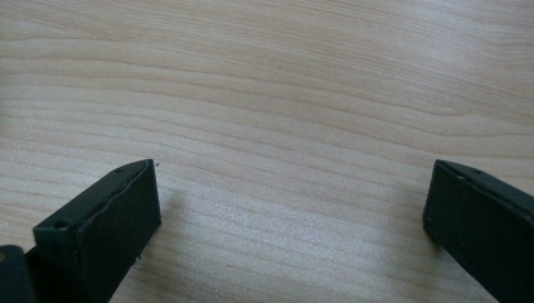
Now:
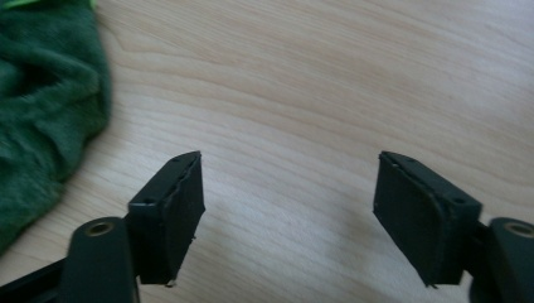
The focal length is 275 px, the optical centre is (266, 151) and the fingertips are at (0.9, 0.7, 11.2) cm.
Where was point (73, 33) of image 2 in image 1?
out of view
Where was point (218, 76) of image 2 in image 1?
[116, 53]
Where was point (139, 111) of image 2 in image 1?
[19, 103]
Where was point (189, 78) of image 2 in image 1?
[82, 60]
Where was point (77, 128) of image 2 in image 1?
out of view
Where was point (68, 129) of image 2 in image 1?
out of view
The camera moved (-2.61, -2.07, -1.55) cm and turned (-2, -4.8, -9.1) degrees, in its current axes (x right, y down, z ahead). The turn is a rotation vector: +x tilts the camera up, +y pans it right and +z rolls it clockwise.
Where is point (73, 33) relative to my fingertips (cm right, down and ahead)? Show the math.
Match in image 1: out of view, so can't triangulate
Depth ≈ 14.8 cm
Right of the camera = (x - centre x) × depth / focal length = (73 - 266) × 14.8 / 275 = -10.4 cm
Down from the camera = (y - centre y) × depth / focal length = (33 - 151) × 14.8 / 275 = -6.4 cm
From the fingertips = (right, down, depth) - fingertips = (-10.4, -6.4, 14.8) - (0.9, 0.7, 11.2) = (-11.3, -7.1, 3.6) cm
Would the fingertips close on that exact spot? no
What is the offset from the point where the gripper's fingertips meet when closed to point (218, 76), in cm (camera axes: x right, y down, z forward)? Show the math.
Match in image 1: (116, 53)
Lens distortion: small
Corrected for the turn = (116, 53) rotated by (2, 4.8, 9.1) degrees = (160, 26)
Parallax in x = 160 - 218 = -58 px
Pixels from centre = 160 - 266 = -106 px
Depth = (focal length × move right - pixels from centre × move ahead) / parallax = (275 × (-2.61) - (-106) × (-1.55)) / (-58) = (-717.75 - 164.3) / (-58) = -882.05 / (-58) = 15.2 cm
Right of the camera = (x - centre x) × depth / focal length = (218 - 266) × 15.2 / 275 = -2.7 cm
Down from the camera = (y - centre y) × depth / focal length = (76 - 151) × 15.2 / 275 = -4.1 cm
From the fingertips = (right, down, depth) - fingertips = (-2.7, -4.1, 15.2) - (0.9, 0.7, 11.2) = (-3.6, -4.8, 4.0) cm
Would the fingertips close on that exact spot? no
